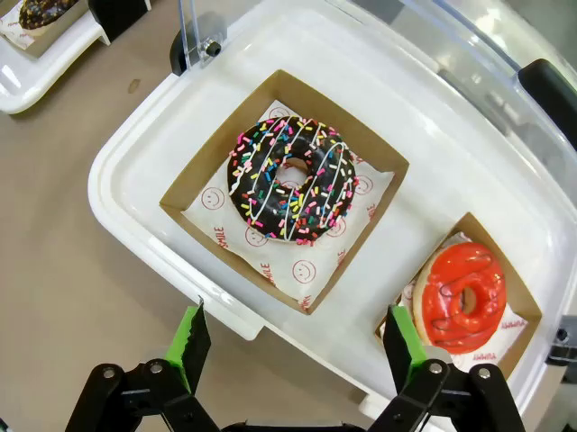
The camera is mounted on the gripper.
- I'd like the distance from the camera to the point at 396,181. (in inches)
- 9.4 inches
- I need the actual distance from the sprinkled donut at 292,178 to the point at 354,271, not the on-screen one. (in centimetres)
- 8.7 centimetres
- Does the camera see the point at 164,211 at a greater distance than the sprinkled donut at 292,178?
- no
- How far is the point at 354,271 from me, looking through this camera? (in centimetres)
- 25.0 centimetres
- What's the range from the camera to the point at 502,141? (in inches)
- 11.5 inches
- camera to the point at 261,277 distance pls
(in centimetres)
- 22.8 centimetres
